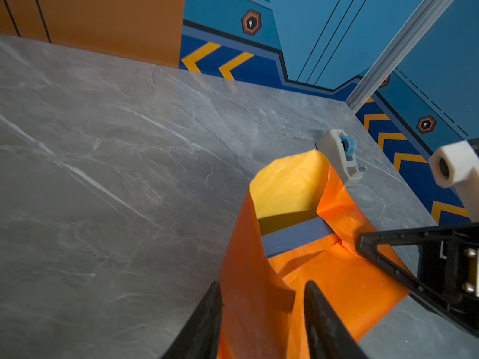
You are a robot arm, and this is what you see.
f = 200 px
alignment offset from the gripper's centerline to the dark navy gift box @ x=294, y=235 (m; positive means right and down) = [+0.025, +0.020]
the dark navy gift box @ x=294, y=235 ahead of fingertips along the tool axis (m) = 0.059
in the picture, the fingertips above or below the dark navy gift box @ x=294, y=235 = below
